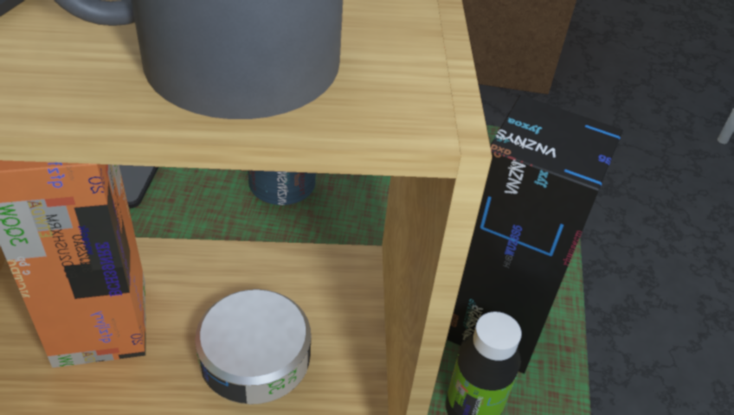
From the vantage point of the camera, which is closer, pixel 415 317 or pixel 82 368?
pixel 415 317

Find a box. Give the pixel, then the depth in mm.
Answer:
[531,217], 494 mm

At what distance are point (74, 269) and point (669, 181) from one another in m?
1.821

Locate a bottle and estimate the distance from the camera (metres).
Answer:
(486, 367), 0.512 metres

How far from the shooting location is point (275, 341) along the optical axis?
55.3 cm

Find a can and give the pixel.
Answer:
(254,346)

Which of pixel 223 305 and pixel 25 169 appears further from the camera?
pixel 223 305

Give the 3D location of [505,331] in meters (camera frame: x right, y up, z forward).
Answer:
(0.093, -0.083, 0.508)

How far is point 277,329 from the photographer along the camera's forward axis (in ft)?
1.840

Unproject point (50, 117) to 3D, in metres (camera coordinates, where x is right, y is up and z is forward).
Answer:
(-0.126, 0.036, 0.301)

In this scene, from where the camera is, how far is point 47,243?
472 mm

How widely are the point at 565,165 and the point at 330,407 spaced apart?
0.809 feet

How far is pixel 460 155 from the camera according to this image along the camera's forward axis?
302 mm

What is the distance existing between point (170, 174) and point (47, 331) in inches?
9.33

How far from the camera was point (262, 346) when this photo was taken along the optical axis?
550 mm

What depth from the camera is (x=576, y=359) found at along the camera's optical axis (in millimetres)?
617

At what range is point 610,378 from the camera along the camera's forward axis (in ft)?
5.159

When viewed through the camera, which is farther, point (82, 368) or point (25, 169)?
point (82, 368)

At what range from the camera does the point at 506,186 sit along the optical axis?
486mm

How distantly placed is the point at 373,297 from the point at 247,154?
0.350m
